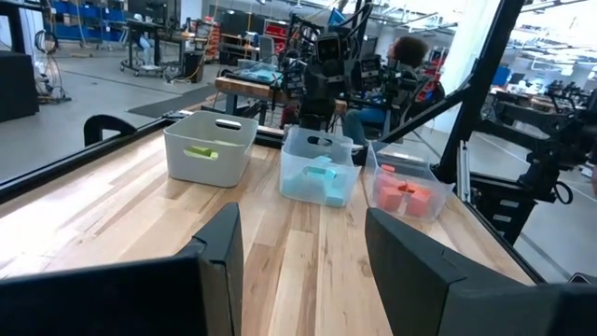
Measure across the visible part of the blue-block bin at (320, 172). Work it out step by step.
Physical size ≈ 13.2 cm
Opposite edges: (281, 160), (358, 175)
Size in the image = sqrt((358 - 281)^2 + (175 - 160)^2) = 78 px
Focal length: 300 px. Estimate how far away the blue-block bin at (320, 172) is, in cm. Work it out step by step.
Distance from the camera = focal length * physical size / size in the image = 300 * 13.2 / 78 = 50.8 cm
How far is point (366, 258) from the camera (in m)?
0.41
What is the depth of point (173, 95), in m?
4.32
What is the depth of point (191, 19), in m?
4.37
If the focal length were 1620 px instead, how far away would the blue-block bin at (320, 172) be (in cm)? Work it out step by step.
Distance from the camera = focal length * physical size / size in the image = 1620 * 13.2 / 78 = 274.2 cm
